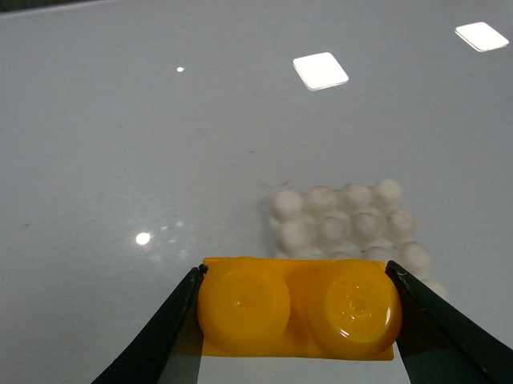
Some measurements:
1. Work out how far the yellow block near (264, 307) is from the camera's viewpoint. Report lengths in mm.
Looks like 85 millimeters.
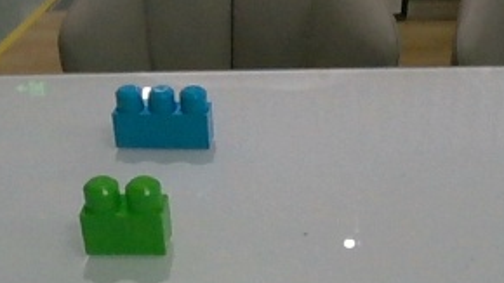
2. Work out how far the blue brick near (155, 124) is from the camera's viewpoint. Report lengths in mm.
Looks like 697 millimeters.
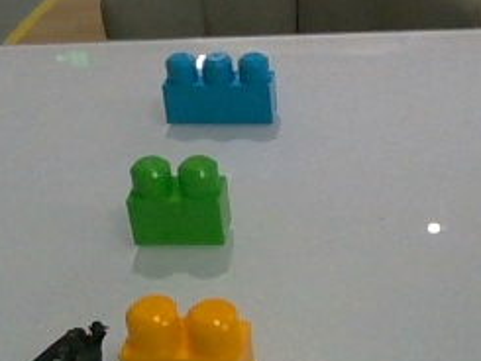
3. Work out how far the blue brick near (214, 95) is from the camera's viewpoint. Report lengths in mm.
Looks like 696 millimeters.
